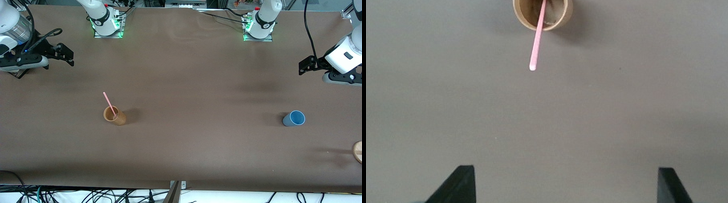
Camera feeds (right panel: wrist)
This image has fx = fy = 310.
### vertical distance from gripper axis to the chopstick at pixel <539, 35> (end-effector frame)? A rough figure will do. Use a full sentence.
In tool coordinates, the vertical delta from the gripper's pointing axis to the chopstick at pixel <539, 35> is 6cm up.

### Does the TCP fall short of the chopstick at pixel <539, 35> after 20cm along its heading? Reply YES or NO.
YES

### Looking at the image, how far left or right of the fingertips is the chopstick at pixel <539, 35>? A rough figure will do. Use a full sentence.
The lateral move that lines the hand up with the chopstick at pixel <539, 35> is 6cm left.

